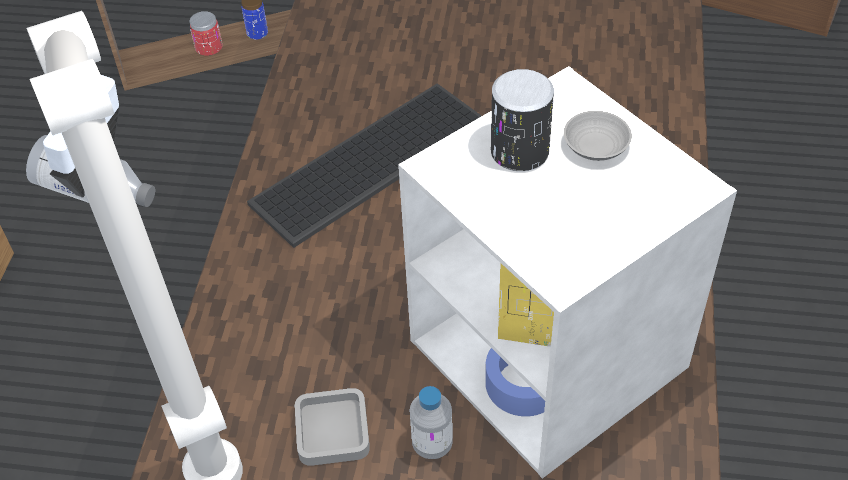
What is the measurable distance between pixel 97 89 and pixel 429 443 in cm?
68.3

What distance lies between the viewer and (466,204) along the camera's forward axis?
1342 millimetres

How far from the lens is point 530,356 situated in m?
1.421

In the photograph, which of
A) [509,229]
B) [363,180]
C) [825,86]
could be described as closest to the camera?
[509,229]

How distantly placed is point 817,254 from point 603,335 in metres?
1.393

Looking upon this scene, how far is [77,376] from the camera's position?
240.2 centimetres

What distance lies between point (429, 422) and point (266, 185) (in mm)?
609

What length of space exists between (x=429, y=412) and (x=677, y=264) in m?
0.385

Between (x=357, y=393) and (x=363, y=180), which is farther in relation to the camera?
(x=363, y=180)

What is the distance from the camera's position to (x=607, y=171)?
53.96 inches

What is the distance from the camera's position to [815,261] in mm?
2544

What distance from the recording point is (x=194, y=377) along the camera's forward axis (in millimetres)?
1376

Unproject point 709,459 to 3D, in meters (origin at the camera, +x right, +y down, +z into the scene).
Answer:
(0.399, 0.307, 1.537)

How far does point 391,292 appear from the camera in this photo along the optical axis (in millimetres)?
1745

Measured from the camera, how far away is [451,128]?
1962 mm

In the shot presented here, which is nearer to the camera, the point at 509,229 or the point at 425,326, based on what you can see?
the point at 509,229

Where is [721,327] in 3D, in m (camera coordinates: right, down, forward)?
(0.658, 0.194, 2.433)
